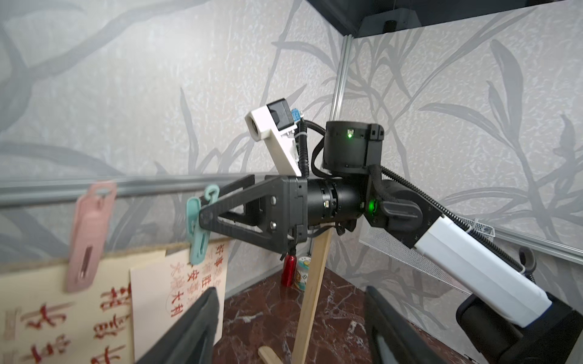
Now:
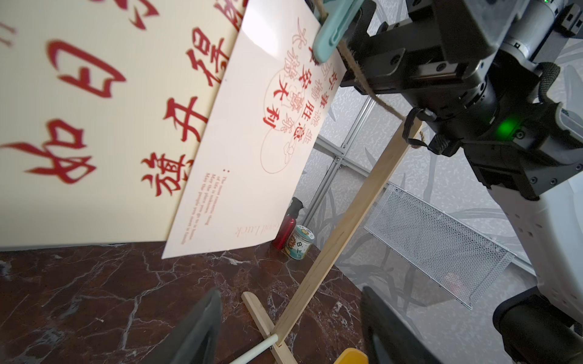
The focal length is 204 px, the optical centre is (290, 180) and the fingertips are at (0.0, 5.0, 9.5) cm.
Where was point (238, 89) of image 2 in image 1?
[144, 319]
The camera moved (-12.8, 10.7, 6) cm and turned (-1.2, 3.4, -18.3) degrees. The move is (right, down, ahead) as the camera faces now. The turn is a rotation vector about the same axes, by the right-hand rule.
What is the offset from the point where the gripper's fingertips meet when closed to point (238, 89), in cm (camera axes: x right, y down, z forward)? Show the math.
In image 1: (144, 319)
Lens distortion: small, but non-square pixels can throw off triangulation
Estimated depth ≈ 11.3 cm
Right of the camera ≈ -2.9 cm
Down from the camera ≈ -4.7 cm
From the fingertips = (right, down, depth) - fingertips = (-2.9, -4.7, 11.3) - (0.0, 5.0, 9.5) = (-2.9, -9.7, 1.8) cm
Would closing now pinch that exact spot? no
